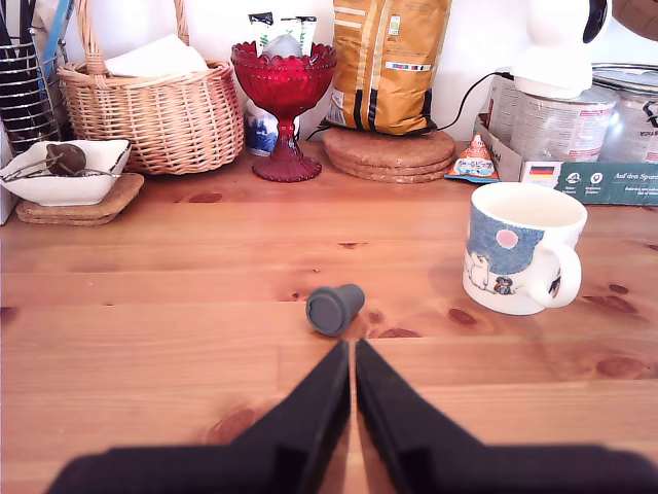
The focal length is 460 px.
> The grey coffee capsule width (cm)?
4.2
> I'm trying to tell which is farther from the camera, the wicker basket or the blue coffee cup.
wicker basket
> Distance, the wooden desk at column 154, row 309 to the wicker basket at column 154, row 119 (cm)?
27.5
